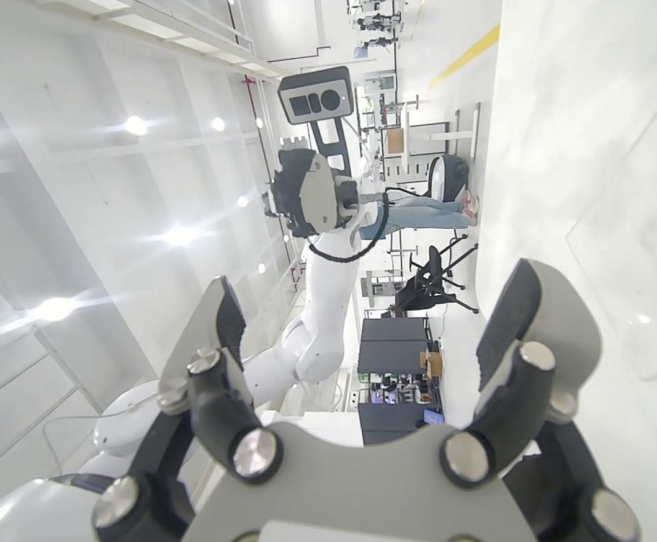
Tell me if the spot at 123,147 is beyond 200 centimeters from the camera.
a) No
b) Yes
b
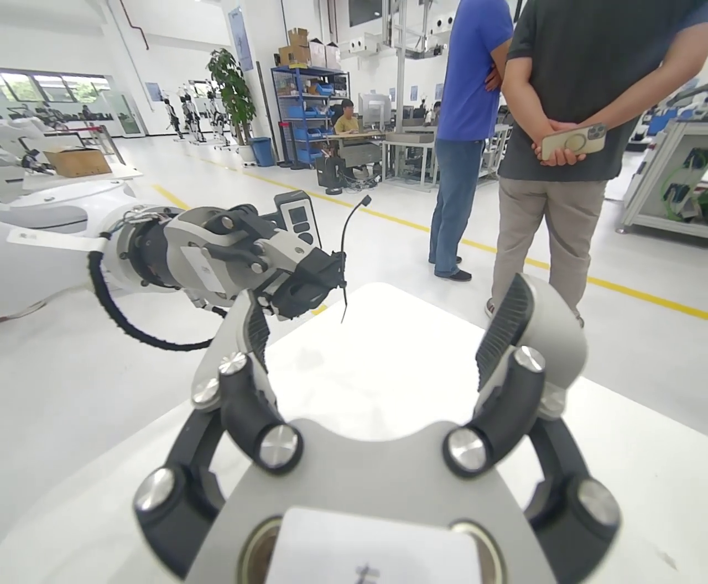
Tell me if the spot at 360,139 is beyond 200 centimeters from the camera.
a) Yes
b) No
a
